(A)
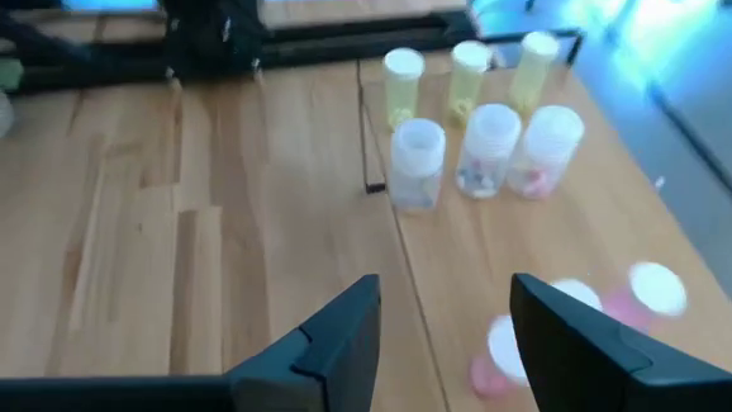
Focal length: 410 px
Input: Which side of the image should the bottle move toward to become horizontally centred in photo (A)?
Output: Left
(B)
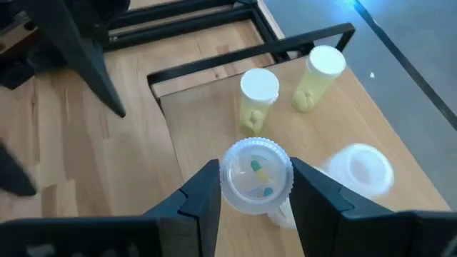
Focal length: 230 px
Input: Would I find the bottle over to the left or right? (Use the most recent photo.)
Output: Right
